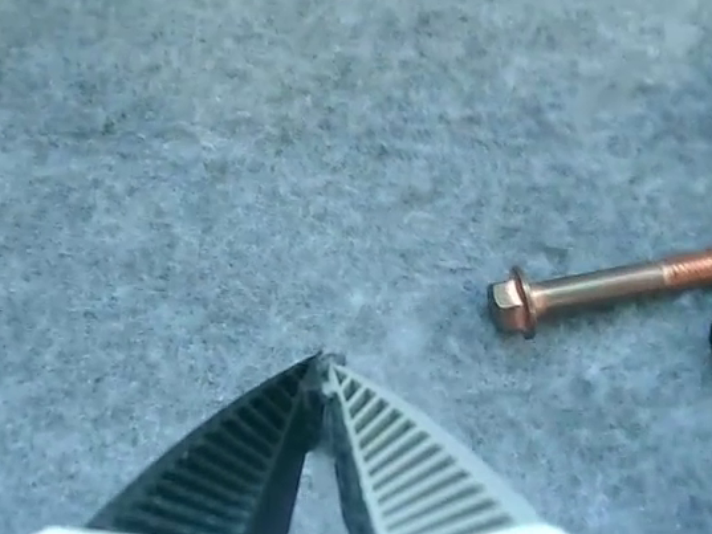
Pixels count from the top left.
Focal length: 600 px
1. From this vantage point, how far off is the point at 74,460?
19.0 centimeters, roughly.
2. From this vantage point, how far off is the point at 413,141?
18.4 centimeters, roughly.
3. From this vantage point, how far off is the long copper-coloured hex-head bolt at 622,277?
16.5 centimeters, roughly.
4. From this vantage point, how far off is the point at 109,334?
19.2 centimeters, roughly.
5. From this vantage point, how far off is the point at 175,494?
8.8 centimeters, roughly.
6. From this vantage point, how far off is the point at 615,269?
16.7 centimeters, roughly.
